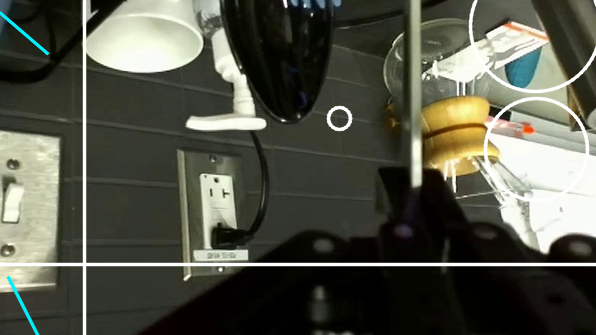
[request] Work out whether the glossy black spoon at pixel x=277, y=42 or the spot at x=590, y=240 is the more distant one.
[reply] the glossy black spoon at pixel x=277, y=42
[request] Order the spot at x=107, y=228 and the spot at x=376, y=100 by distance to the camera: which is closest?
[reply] The spot at x=107, y=228 sits closer.
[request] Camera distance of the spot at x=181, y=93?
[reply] Looks like 498mm.
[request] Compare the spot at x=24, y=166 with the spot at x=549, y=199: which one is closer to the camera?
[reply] Closer: the spot at x=24, y=166
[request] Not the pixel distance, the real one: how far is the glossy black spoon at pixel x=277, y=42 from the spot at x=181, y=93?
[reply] About 245mm.
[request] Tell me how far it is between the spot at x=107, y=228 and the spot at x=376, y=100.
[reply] Looks like 370mm.
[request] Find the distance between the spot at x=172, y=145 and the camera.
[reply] 480mm or so.
